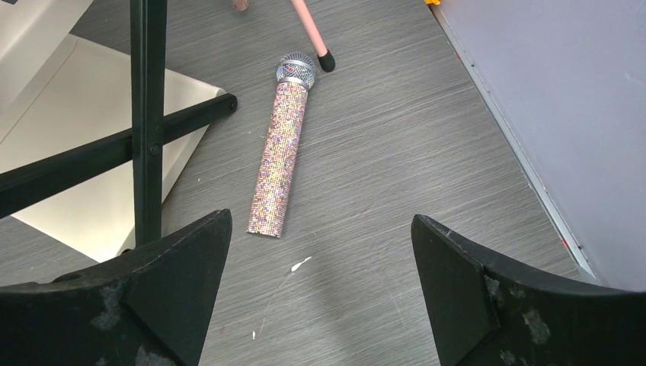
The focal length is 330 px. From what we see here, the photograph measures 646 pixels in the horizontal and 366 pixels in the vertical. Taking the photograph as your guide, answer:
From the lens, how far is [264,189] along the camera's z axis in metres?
0.364

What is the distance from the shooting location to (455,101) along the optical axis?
42.4 centimetres

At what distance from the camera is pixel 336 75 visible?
17.55 inches

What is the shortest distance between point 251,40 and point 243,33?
0.056 feet

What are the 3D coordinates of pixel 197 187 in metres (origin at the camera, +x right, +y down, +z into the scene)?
(-0.158, 0.005, 0.407)

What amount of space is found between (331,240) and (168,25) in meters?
0.402

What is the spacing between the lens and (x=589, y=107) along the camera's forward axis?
326 mm

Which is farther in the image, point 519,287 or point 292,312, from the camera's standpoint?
point 292,312

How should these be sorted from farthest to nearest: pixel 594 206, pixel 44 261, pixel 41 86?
pixel 41 86 → pixel 44 261 → pixel 594 206

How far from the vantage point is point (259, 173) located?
0.375 meters

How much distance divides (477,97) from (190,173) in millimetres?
379

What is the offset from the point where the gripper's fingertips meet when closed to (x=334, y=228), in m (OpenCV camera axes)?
(0.015, 0.034, 0.234)

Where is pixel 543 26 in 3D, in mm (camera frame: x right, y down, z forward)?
(231, -167, 344)

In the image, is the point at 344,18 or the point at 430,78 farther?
the point at 344,18

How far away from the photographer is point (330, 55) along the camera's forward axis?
1.402ft

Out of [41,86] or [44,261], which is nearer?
[44,261]

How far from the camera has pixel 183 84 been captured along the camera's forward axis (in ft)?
1.388

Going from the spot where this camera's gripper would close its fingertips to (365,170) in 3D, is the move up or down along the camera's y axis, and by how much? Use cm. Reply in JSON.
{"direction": "up", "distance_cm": 3.4}

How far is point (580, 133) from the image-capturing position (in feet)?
1.134

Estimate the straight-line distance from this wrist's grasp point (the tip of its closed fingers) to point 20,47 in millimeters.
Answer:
219

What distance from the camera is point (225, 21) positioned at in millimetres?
485

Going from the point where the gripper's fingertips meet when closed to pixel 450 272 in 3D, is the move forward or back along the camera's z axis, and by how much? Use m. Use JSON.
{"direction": "back", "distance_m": 0.045}

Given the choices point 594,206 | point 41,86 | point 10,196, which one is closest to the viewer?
point 10,196

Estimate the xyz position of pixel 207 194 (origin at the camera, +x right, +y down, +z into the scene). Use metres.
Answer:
(-0.144, 0.013, 0.404)

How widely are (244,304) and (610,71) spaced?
0.424 metres

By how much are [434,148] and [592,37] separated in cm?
17.8

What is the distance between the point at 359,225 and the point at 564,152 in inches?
9.78
